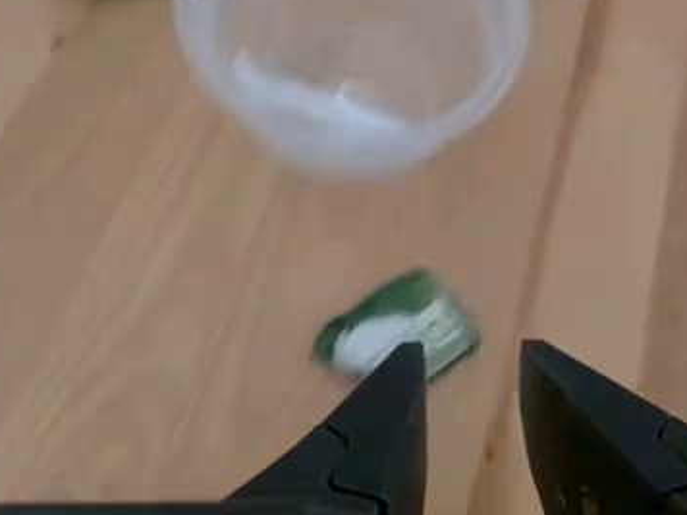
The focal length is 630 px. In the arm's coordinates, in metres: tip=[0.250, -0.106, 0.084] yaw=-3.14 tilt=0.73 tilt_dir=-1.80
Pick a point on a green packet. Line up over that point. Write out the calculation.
Green packet: at (412, 311)
Going straight down, the gripper lands at: (382, 415)
Gap right in the picture ≈ 0.009 m
Gap up in the picture ≈ 0.035 m
Picture right, in the arm's axes = (cos(yaw), sin(yaw)) = (cos(-3.14), sin(-3.14)) = (-1.000, -0.002)
Picture up, in the arm's axes = (-sin(yaw), cos(yaw)) = (0.002, -1.000)
Move = gap right × picture right + gap up × picture up = 0.009 × (-1.000, -0.002) + 0.035 × (0.002, -1.000) = (-0.009, -0.035) m
Goal = tip + move = (0.250, -0.106) + (-0.009, -0.035) = (0.241, -0.141) m
Length of the move = √((-0.009)² + (-0.035)²) = 0.036 m
Already lined up (within 0.02 m)? 0.036 ≥ 0.02, so no
